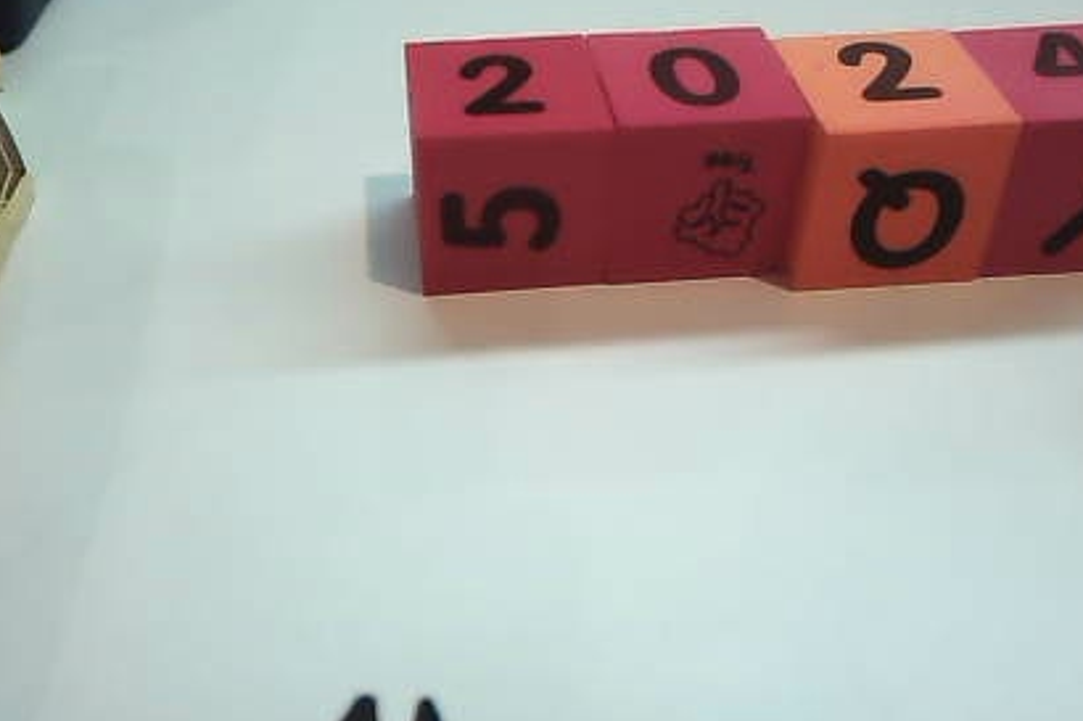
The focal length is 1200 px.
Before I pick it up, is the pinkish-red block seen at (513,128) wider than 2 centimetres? Yes.
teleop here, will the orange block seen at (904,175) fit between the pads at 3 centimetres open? No.
